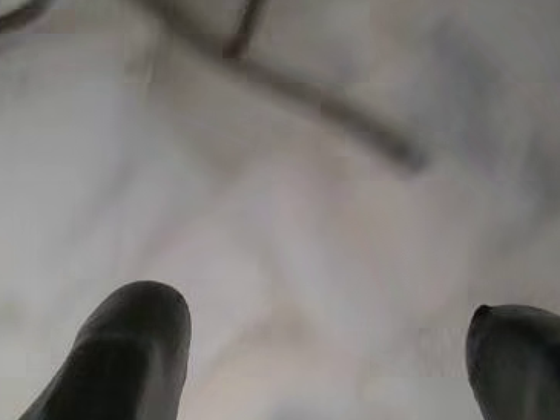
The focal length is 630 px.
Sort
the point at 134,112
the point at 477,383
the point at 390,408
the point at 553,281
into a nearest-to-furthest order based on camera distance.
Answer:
the point at 477,383 → the point at 390,408 → the point at 553,281 → the point at 134,112

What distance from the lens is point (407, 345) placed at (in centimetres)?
67.5

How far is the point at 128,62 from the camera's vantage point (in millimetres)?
862

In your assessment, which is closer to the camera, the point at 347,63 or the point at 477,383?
the point at 477,383

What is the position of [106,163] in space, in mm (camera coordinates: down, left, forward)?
(-60, 224, 824)

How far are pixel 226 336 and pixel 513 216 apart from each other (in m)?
0.37

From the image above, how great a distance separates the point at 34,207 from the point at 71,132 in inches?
4.41

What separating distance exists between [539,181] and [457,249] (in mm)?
135

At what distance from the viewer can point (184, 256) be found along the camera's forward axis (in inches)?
30.27

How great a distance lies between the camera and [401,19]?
81.5 cm

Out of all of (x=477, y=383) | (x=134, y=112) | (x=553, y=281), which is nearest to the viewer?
(x=477, y=383)

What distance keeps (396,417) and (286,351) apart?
0.14 metres

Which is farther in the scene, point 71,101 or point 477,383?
point 71,101

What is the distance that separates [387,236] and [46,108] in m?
0.49

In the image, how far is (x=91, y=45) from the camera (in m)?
0.88

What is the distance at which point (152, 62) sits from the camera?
2.804 feet

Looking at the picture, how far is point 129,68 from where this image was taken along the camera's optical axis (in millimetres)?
859

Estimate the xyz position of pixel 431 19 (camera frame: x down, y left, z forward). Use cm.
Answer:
(-24.2, -19.5, 81.0)

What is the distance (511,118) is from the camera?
2.536 feet

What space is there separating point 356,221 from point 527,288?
215 mm

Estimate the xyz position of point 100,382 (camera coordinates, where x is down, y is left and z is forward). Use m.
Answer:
(0.019, 0.019, 0.067)

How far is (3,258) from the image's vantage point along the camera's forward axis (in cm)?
81.3

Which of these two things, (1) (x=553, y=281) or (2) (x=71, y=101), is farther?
(2) (x=71, y=101)
